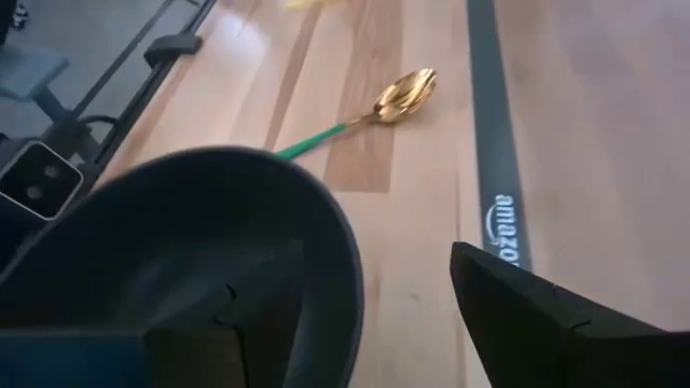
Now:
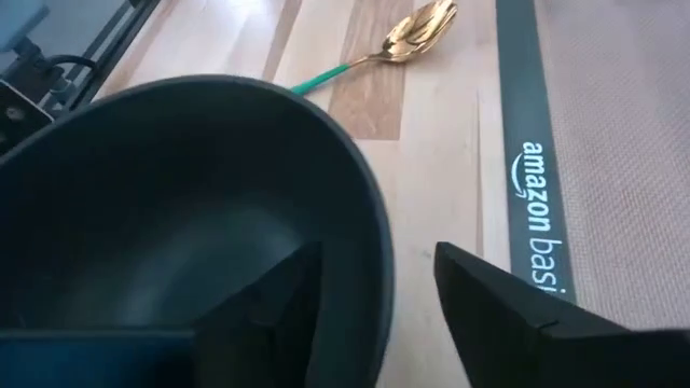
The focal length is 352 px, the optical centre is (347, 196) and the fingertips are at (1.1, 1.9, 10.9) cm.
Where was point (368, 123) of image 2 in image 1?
[361, 177]
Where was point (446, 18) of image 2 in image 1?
[427, 86]
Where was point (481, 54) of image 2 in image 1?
[459, 115]
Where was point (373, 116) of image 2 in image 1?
[366, 171]
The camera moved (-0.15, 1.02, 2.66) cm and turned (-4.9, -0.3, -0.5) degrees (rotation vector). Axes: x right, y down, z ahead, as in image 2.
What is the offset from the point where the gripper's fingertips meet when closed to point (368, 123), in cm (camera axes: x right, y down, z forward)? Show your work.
Same point in image 1: (361, 177)
Lens distortion: small
Without the rotation = (361, 177) rotated by (4.9, 0.3, 0.5) degrees = (363, 147)
Disparity in y = 147 - 123 = 24 px
Pixels from centre = 147 - 196 = -49 px
Depth = (focal length * move down - pixels from centre * move ahead) / disparity = (352 * 1.02 - (-49) * 2.66) / 24 = (359.04 - (-130.34)) / 24 = 489.38 / 24 = 20.4 cm
Right of the camera = (x - centre x) * depth / focal length = (368 - 347) * 20.4 / 352 = 1.2 cm
Down from the camera = (y - centre y) * depth / focal length = (123 - 196) * 20.4 / 352 = -4.2 cm
Offset = (right, down, depth) - fingertips = (1.2, -4.2, 20.4) - (1.1, 1.9, 10.9) = (0.1, -6.1, 9.5) cm
Would the fingertips close on that exact spot? no
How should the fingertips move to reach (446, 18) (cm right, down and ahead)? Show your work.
Same point in image 1: (427, 86)
Lens distortion: small
Without the rotation = (427, 86) rotated by (4.9, 0.3, 0.5) degrees = (433, 53)
Disparity in y = 53 - 18 = 35 px
Pixels from centre = 53 - 196 = -143 px
Depth = (focal length * move down - pixels from centre * move ahead) / disparity = (352 * 1.02 - (-143) * 2.66) / 35 = (359.04 - (-380.38)) / 35 = 739.42 / 35 = 21.1 cm
Right of the camera = (x - centre x) * depth / focal length = (446 - 347) * 21.1 / 352 = 5.9 cm
Down from the camera = (y - centre y) * depth / focal length = (18 - 196) * 21.1 / 352 = -10.7 cm
Offset = (right, down, depth) - fingertips = (5.9, -10.7, 21.1) - (1.1, 1.9, 10.9) = (4.8, -12.6, 10.2) cm
Would the fingertips close on that exact spot? no
